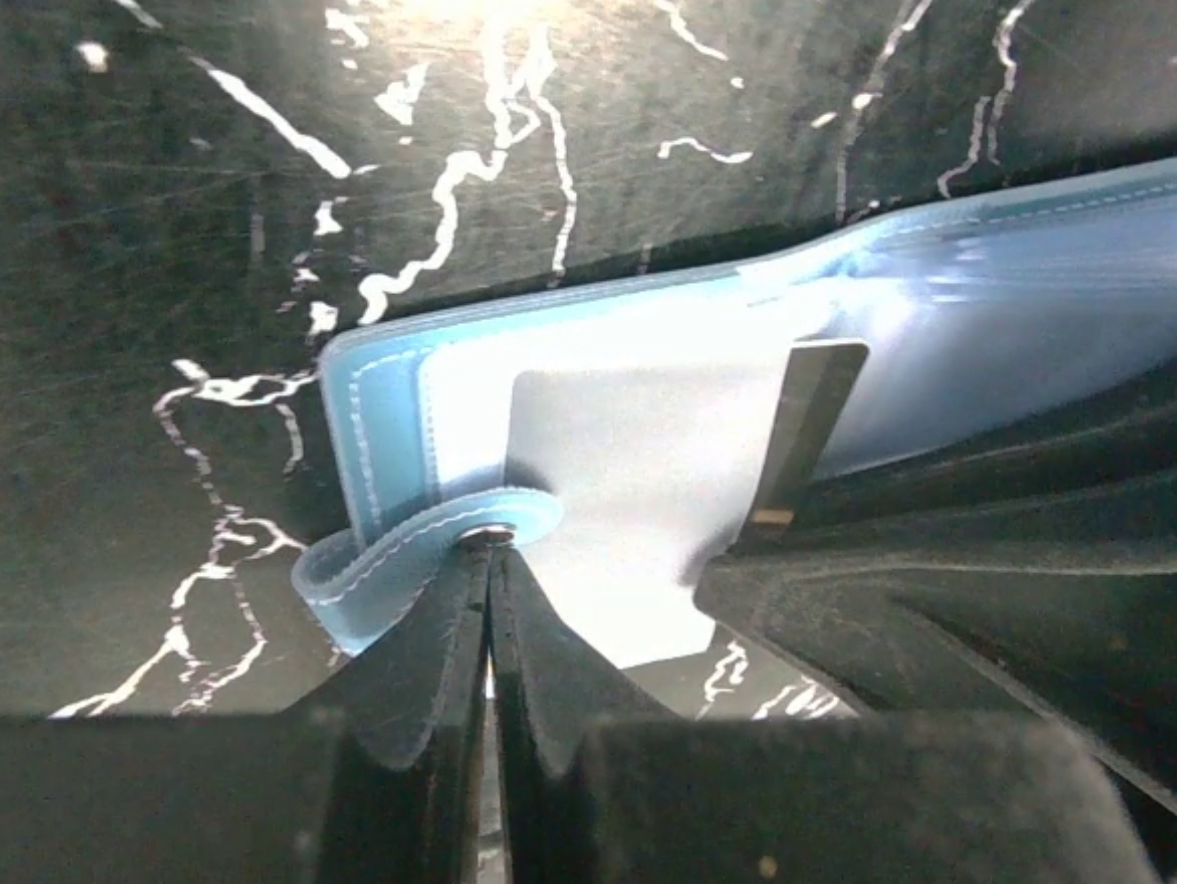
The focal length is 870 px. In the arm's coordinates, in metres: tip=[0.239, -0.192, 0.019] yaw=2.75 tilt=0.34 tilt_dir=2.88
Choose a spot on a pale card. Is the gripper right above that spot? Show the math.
Pale card: pixel (627, 469)
Going straight down, the gripper lands at: (473, 533)
Offset right in the picture ≈ 0.024 m
Offset up in the picture ≈ 0.016 m
Picture right, in the arm's axes = (cos(yaw), sin(yaw)) = (cos(2.75), sin(2.75)) = (-0.924, 0.382)
Picture up, in the arm's axes = (-sin(yaw), cos(yaw)) = (-0.382, -0.924)
Move = offset right * picture right + offset up * picture up = 0.024 * (-0.924, 0.382) + 0.016 * (-0.382, -0.924) = (-0.028, -0.006) m
Goal = tip + move = (0.239, -0.192) + (-0.028, -0.006) = (0.211, -0.198) m
Length of the move = sqrt((-0.028)^2 + (-0.006)^2) = 0.029 m
Lined up (within 0.02 m)? 0.029 >= 0.02, so no
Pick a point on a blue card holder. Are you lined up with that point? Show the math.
Blue card holder: pixel (1029, 308)
Going straight down, the gripper lands at: (473, 533)
Offset right in the picture ≈ 0.087 m
Offset up in the picture ≈ 0.039 m
Picture right, in the arm's axes = (cos(yaw), sin(yaw)) = (cos(2.75), sin(2.75)) = (-0.924, 0.382)
Picture up, in the arm's axes = (-sin(yaw), cos(yaw)) = (-0.382, -0.924)
Move = offset right * picture right + offset up * picture up = 0.087 * (-0.924, 0.382) + 0.039 * (-0.382, -0.924) = (-0.095, -0.003) m
Goal = tip + move = (0.239, -0.192) + (-0.095, -0.003) = (0.144, -0.195) m
Length of the move = sqrt((-0.095)^2 + (-0.003)^2) = 0.095 m
Lined up (within 0.02 m)? 0.095 >= 0.02, so no
